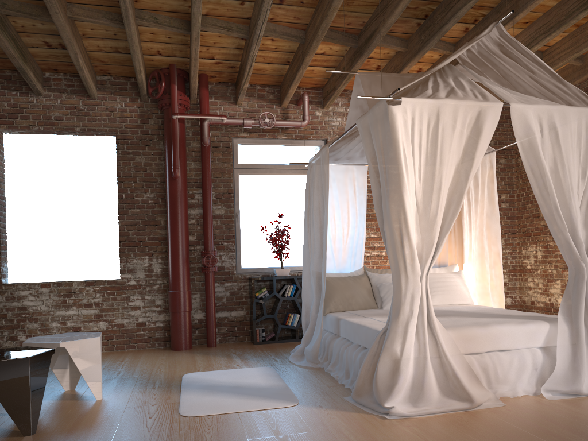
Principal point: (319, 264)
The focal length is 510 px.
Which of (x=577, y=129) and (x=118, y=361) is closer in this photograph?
(x=577, y=129)

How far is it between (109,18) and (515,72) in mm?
3714

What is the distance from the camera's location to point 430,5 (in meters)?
4.95

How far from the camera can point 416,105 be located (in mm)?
3407

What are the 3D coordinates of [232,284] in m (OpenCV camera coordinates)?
(-1.12, 0.26, 6.58)

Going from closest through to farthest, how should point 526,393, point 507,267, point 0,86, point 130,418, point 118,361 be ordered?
1. point 130,418
2. point 526,393
3. point 118,361
4. point 0,86
5. point 507,267

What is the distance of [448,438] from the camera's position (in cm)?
284

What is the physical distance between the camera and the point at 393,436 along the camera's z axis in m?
2.90

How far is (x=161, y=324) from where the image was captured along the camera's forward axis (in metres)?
6.35

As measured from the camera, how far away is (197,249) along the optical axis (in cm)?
646

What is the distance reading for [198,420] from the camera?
10.9ft

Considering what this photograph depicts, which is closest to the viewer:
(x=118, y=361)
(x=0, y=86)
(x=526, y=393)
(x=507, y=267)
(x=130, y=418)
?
(x=130, y=418)

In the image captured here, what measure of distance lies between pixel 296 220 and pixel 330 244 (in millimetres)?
1420

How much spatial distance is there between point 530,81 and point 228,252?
4.04 m

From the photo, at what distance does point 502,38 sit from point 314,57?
2768 mm

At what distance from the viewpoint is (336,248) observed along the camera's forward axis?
560 centimetres

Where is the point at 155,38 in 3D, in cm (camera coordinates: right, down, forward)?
(-174, -238, 534)

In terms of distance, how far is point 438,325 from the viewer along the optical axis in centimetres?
358

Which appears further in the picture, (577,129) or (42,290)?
(42,290)

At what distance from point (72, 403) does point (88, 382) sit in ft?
0.64

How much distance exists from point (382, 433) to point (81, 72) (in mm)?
4894

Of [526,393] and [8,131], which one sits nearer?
[526,393]

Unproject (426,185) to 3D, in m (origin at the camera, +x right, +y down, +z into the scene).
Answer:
(0.73, -0.54, 3.48)
